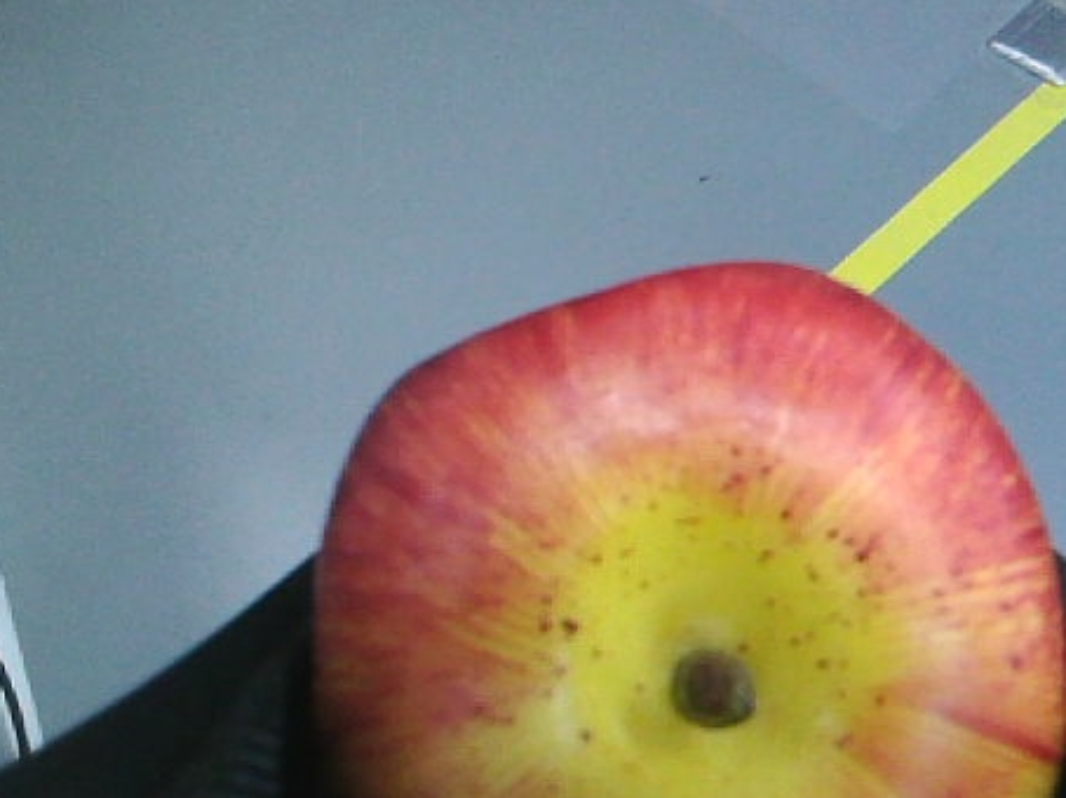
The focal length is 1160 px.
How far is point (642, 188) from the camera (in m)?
1.464
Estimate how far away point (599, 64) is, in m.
1.588
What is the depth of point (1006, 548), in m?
0.097
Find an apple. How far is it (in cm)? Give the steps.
Location: (691, 620)
Edge pixels: (318, 597), (1057, 597)
Size in the image = 1057 - 318 = 739 px
Real size: about 6.1 cm
Distance from the camera = focal length * real size / size in the image = 1160 * 6.1 / 739 = 9.6 cm
